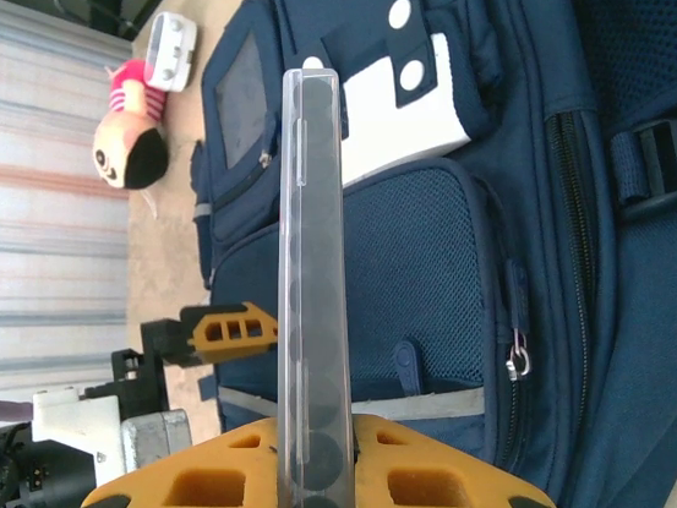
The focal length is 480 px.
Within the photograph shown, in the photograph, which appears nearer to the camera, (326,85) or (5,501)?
(326,85)

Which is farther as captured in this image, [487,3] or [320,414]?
[487,3]

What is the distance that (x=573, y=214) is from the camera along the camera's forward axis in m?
0.180

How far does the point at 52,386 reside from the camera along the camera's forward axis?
0.722 metres

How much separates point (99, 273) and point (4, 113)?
0.277 m

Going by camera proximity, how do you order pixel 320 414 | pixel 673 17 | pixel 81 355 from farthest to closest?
pixel 81 355, pixel 673 17, pixel 320 414

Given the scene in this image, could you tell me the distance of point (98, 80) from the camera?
78.9cm

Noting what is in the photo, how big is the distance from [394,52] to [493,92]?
59 millimetres

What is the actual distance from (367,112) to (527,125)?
0.287ft

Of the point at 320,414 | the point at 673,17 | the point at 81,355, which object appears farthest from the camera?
the point at 81,355

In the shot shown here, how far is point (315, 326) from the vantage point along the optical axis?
74 mm

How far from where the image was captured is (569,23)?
18.6cm

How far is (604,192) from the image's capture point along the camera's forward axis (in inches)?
6.88

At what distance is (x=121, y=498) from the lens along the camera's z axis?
0.198ft

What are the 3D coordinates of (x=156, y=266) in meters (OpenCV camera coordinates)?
(-0.264, 0.018, 0.683)

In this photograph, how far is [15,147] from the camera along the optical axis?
70.9 cm

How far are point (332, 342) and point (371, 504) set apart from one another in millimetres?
23

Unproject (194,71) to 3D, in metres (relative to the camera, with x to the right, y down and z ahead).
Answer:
(-0.183, -0.231, 0.602)

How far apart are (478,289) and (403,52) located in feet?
0.403

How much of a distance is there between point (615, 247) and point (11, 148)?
81.3 cm

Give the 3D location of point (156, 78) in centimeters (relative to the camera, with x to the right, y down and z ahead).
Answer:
(-22.7, -21.8, 59.1)

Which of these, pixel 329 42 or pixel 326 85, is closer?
pixel 326 85

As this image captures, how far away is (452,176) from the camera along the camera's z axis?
201 mm
